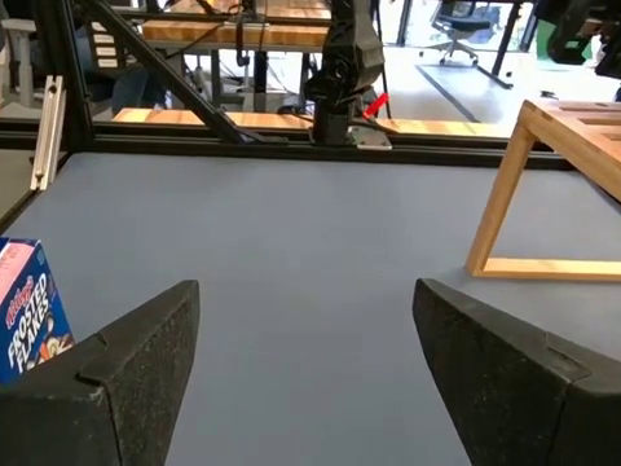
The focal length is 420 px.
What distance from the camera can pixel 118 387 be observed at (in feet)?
0.201

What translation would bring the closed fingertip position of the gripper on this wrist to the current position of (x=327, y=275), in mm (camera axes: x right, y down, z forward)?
(15, 22, 294)

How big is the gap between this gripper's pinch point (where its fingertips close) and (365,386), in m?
0.221

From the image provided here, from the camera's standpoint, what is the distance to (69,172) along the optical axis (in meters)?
0.521

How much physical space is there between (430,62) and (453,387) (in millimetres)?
4516

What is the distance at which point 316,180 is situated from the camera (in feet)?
1.825

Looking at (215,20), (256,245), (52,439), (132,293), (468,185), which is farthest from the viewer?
(215,20)

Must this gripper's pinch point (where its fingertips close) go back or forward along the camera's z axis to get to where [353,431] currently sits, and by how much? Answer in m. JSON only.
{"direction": "forward", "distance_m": 0.169}

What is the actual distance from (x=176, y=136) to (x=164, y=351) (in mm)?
585

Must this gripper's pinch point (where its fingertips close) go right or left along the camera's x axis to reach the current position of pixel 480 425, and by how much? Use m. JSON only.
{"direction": "right", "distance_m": 0.031}

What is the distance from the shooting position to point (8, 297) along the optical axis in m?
0.187

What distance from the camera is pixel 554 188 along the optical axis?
1.919 ft

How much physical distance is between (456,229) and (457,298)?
414mm

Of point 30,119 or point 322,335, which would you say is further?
point 30,119

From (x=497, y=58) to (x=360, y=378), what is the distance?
436.7cm

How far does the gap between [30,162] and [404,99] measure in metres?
3.022

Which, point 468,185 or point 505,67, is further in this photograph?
point 505,67

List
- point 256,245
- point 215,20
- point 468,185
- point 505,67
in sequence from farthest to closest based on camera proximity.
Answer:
point 505,67 > point 215,20 > point 468,185 > point 256,245

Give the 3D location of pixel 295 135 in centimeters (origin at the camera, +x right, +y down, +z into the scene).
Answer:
(-2.3, -14.5, 62.3)

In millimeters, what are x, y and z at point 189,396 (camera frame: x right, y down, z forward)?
(-84, 113, 284)

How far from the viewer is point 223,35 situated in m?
1.380

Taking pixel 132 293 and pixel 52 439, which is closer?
pixel 52 439

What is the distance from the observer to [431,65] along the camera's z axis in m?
4.058

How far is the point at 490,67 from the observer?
3968 millimetres

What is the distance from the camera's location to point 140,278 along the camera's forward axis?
37.3cm

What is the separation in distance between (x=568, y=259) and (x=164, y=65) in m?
0.517

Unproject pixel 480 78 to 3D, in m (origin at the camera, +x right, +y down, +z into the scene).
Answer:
(1.496, -1.369, 3.814)
